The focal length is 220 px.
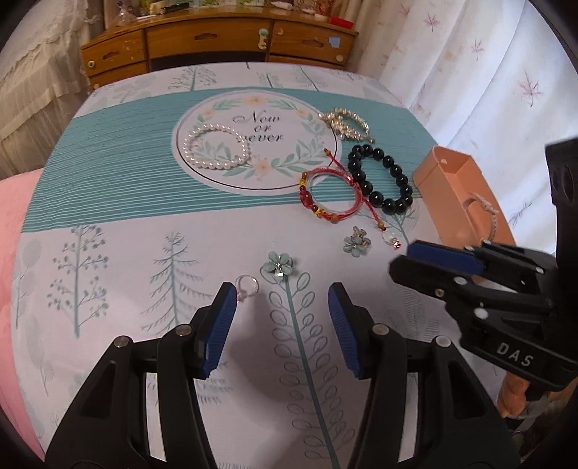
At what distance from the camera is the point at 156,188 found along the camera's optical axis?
0.603 feet

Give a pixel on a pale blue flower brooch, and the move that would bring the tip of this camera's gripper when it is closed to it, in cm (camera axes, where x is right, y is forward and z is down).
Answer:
[278,267], offset (-0.3, 3.7, -0.5)

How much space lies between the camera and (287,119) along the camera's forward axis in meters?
0.263

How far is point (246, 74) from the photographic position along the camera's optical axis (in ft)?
1.061

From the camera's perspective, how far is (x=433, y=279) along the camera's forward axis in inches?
3.96

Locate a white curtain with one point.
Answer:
[488,72]

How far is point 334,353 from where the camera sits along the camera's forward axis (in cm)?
14.1

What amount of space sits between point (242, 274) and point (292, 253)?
0.141 feet

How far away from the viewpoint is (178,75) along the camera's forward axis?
0.303 m

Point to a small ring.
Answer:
(247, 287)

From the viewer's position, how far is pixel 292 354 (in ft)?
0.452

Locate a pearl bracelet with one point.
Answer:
(217, 150)

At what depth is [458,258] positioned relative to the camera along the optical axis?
0.371 ft

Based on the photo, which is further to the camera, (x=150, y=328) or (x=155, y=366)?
(x=150, y=328)

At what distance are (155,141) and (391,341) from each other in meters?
0.276

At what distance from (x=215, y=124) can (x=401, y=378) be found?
0.926ft

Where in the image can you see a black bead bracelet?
(376,197)

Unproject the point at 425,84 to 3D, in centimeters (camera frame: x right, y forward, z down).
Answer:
(38.4, 41.5, -39.0)

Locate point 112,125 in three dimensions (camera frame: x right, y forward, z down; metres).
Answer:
(-0.242, 0.221, -0.145)

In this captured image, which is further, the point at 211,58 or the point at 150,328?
the point at 211,58

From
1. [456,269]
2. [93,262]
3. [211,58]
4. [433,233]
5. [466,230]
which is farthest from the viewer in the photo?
[211,58]

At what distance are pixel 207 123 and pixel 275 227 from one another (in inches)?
6.40

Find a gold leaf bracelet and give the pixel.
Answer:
(347, 125)
